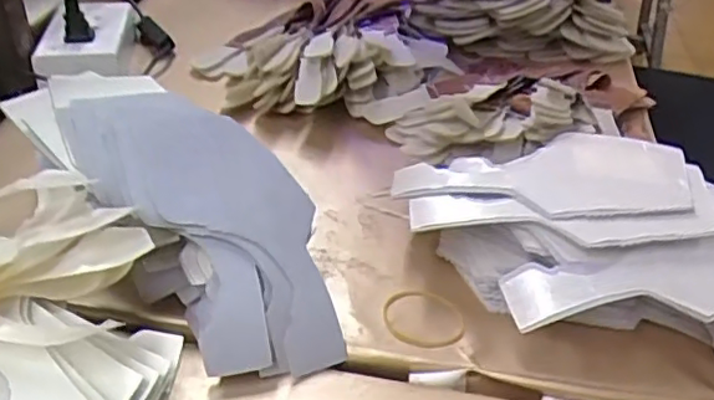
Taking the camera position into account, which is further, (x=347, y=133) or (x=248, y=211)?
(x=347, y=133)

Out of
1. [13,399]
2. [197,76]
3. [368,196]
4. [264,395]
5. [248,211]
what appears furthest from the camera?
[197,76]

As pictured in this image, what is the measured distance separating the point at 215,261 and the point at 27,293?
0.098 metres

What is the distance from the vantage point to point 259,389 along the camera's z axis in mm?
390

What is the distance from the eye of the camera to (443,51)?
26.12 inches

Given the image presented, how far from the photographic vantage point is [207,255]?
40.4 cm

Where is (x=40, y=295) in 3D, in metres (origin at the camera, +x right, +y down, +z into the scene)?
(-0.152, 0.046, 0.347)

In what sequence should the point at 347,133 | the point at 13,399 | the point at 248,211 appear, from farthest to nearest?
1. the point at 347,133
2. the point at 248,211
3. the point at 13,399

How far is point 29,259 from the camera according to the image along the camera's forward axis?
1.103 feet

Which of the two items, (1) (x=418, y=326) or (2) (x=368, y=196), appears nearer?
(1) (x=418, y=326)

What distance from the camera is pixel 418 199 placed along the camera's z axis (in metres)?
0.446

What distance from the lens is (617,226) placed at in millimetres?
403

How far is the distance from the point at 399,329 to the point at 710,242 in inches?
7.24

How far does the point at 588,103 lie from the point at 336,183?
19.1 centimetres

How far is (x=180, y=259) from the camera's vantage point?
40.9 cm

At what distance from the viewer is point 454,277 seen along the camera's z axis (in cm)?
45.4

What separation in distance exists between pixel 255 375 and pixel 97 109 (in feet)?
0.647

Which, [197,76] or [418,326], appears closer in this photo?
[418,326]

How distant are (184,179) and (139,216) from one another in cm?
3.6

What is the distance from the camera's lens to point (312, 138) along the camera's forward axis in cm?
58.2

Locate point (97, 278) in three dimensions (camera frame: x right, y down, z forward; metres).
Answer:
(-0.129, 0.039, 0.358)

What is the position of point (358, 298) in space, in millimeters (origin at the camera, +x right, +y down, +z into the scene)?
(1, 60, 436)

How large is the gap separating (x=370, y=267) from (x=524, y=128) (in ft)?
0.494
